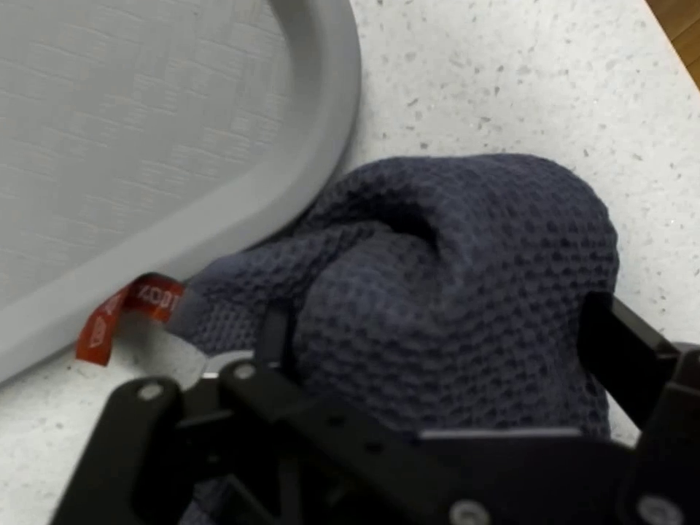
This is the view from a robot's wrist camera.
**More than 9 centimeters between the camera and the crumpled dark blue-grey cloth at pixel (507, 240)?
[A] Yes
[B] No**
A

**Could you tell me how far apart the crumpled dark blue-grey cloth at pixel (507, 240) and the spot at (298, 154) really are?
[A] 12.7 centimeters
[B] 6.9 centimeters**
B

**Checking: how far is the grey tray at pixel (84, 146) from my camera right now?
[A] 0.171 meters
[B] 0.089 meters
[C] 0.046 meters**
A

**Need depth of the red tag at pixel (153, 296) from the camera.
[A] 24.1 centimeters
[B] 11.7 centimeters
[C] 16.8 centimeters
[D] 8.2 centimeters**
C

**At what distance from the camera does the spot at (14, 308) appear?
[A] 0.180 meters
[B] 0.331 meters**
A

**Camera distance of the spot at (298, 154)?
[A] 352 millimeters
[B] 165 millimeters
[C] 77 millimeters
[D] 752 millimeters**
B

